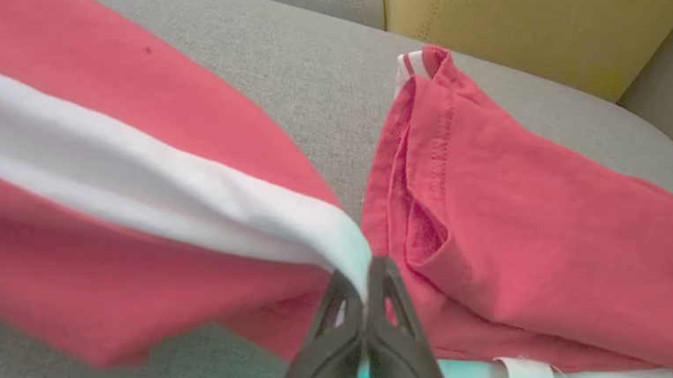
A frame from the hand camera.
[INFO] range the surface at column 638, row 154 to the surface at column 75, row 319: 41.2 centimeters
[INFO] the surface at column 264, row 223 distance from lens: 9.5 centimeters
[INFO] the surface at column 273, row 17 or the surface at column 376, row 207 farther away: the surface at column 273, row 17
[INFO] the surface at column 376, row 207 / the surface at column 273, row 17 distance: 23.1 centimeters
